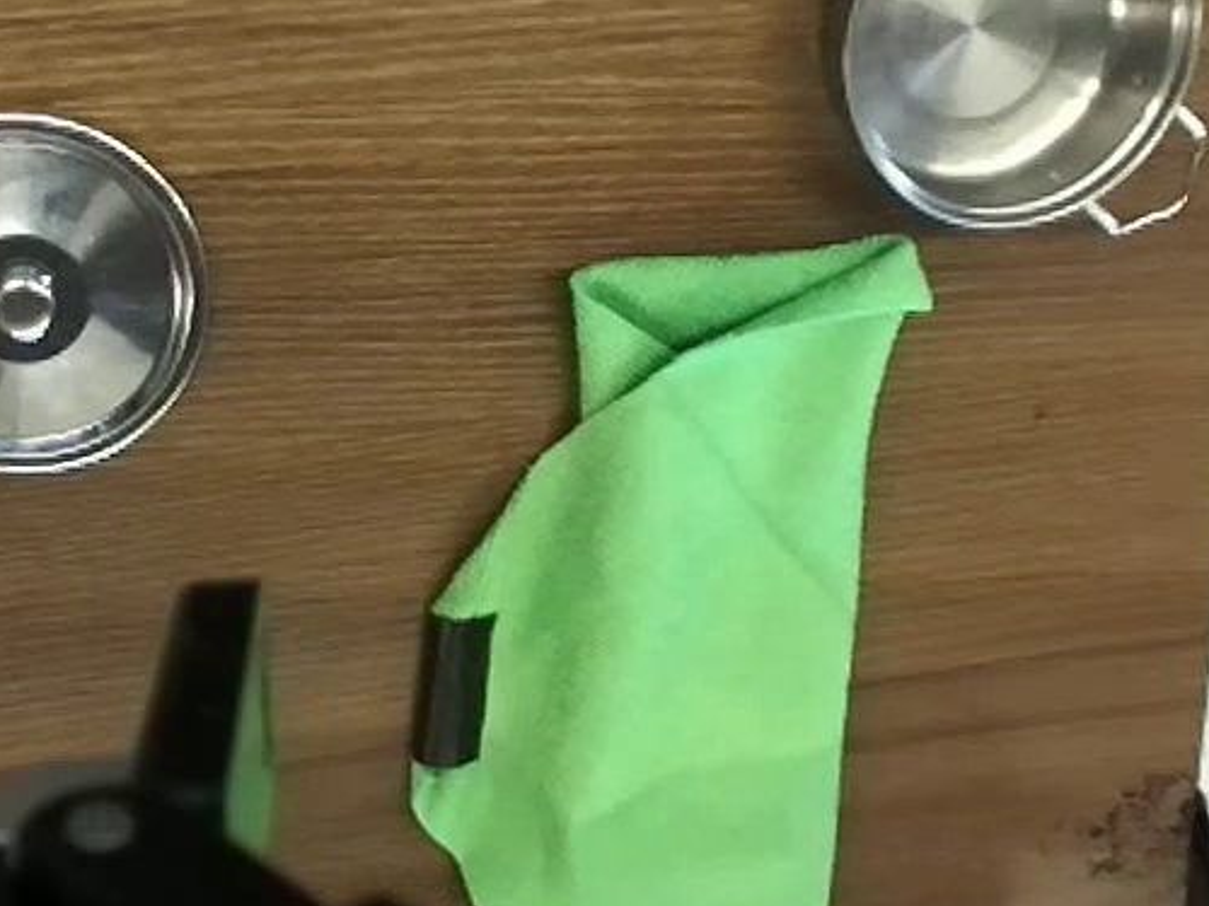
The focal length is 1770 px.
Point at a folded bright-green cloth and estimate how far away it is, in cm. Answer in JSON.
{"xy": [695, 610], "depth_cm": 51.5}
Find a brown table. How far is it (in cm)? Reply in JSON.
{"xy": [356, 6], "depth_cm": 45.3}
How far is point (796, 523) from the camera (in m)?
0.507
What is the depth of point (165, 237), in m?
0.461
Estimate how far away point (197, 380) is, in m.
0.481
